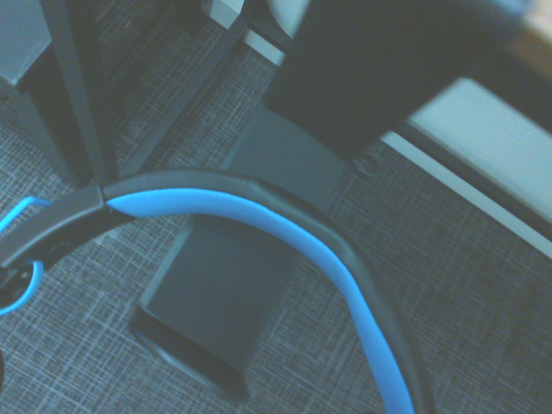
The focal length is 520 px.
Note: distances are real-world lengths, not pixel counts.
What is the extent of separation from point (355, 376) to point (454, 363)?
0.614 ft

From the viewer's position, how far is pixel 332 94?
0.17 meters

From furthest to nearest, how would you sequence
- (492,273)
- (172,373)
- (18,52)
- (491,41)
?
(492,273), (172,373), (18,52), (491,41)

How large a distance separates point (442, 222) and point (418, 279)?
11.8cm

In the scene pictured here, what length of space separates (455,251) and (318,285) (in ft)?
0.91

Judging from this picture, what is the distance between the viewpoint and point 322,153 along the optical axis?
0.20m

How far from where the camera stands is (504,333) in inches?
37.26

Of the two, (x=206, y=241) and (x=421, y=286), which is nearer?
(x=206, y=241)

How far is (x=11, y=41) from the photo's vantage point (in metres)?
0.37

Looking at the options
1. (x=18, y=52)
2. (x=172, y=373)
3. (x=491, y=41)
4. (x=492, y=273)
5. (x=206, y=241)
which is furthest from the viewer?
(x=492, y=273)

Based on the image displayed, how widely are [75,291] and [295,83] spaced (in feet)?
2.34

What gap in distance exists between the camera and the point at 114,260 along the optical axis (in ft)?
2.66

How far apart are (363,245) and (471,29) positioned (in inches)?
32.48

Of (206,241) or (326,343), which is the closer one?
(206,241)

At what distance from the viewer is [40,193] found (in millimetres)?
808

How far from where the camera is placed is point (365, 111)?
0.537 ft

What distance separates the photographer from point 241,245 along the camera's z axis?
0.17 m

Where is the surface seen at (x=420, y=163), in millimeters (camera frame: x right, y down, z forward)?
(264, -82, 958)

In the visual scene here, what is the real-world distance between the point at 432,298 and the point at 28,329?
0.66 metres

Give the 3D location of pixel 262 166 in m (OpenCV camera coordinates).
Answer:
(-0.005, -0.015, 0.191)

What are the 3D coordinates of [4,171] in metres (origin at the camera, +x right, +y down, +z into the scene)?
(-0.412, -0.057, 0.801)

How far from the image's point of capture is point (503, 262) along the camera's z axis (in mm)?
977

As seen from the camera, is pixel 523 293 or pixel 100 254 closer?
pixel 100 254
